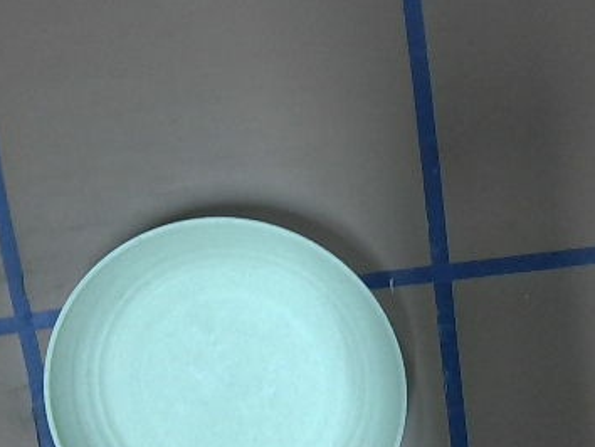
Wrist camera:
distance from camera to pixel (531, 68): 418 mm.
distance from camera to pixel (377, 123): 429 mm.
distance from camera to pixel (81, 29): 437 mm.
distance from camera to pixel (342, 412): 448 mm.
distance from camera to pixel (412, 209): 433 mm.
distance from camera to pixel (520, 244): 430 mm.
